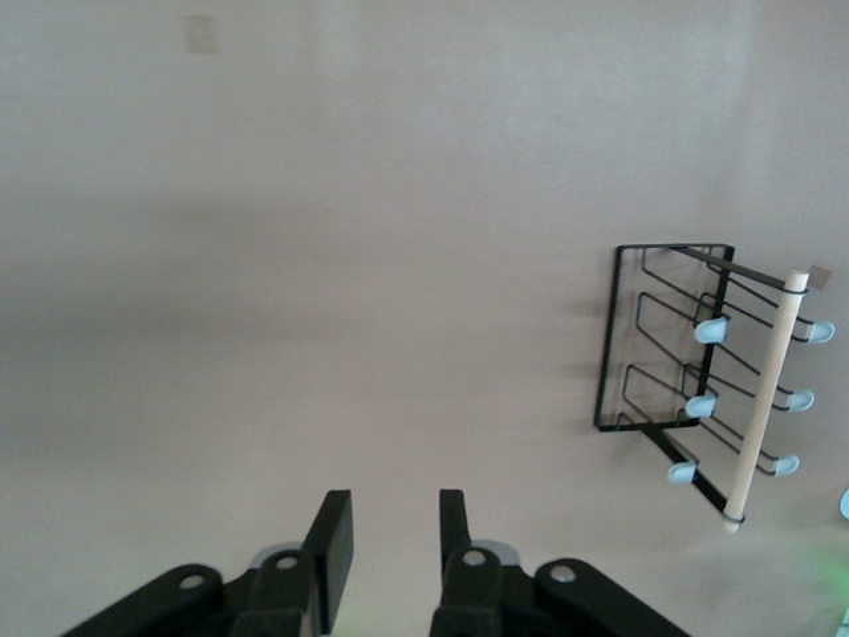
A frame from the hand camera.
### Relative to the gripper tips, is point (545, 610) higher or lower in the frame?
Lower

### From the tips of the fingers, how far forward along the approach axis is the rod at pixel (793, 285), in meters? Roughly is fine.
Roughly 0.23 m

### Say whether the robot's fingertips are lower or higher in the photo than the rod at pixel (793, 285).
Lower

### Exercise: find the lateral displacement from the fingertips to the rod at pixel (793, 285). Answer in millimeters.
Right by 286 mm

